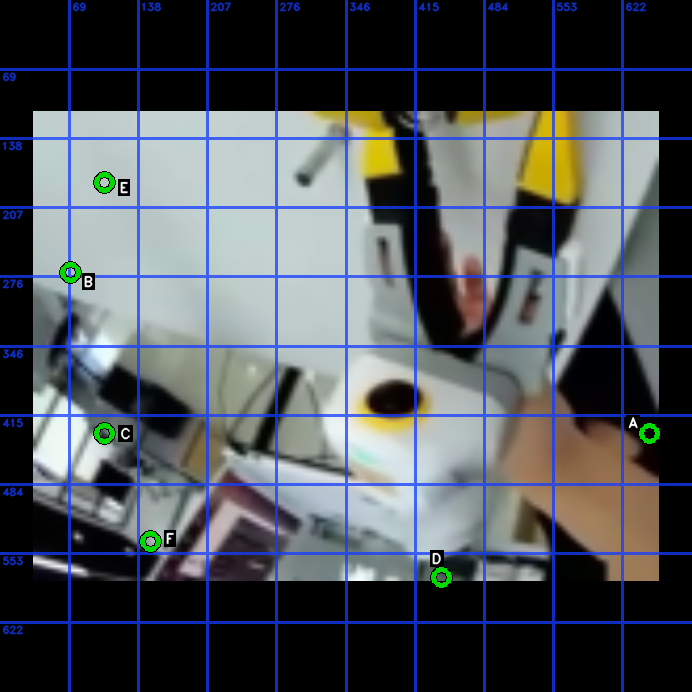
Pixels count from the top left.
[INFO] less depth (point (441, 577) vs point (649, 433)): point (649, 433)
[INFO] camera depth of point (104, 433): 458 centimeters
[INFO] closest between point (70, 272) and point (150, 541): point (70, 272)
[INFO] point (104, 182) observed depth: 42 centimeters
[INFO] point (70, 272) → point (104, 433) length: 473 centimeters
